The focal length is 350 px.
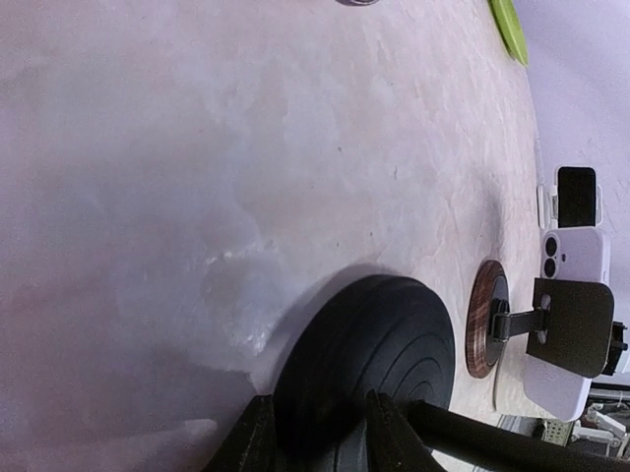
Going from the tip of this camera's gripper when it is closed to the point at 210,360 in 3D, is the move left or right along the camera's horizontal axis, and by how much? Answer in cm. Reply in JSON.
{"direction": "left", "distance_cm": 2.9}

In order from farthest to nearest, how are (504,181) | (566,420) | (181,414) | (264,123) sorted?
(504,181) → (566,420) → (264,123) → (181,414)

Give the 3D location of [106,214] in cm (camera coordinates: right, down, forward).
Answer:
(-4.6, -0.5, 6.7)

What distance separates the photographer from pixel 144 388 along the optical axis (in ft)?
0.232

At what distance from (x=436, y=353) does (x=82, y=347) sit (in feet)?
0.421

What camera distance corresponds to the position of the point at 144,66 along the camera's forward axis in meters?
0.071

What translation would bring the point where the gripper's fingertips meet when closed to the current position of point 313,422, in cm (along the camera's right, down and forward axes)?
(-0.2, 0.3, -0.3)

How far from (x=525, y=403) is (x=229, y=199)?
0.323m

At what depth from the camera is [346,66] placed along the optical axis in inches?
4.95

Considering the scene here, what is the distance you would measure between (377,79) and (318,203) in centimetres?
7.0

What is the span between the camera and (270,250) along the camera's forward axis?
99mm

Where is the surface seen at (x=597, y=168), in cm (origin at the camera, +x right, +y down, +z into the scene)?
(54.0, -13.1, 50.7)

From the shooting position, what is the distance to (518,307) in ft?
1.116

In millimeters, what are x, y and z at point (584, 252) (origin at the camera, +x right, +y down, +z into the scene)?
(197, 11, 203)

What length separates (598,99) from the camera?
467 millimetres

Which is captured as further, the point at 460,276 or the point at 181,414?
the point at 460,276

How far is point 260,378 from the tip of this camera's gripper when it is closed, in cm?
2.0

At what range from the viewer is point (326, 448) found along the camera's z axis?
9.3 centimetres

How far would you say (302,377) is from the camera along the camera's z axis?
0.319 ft

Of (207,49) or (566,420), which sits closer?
(207,49)

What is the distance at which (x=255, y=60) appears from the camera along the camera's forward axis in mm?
95

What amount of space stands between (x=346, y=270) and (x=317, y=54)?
3.12 inches

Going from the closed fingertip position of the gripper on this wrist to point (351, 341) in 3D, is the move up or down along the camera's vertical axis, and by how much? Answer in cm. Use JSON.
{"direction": "up", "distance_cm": 1.8}

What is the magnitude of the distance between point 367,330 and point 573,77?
69.0 cm

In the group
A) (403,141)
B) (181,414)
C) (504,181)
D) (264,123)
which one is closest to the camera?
(181,414)

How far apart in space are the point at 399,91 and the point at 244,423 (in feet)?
0.493
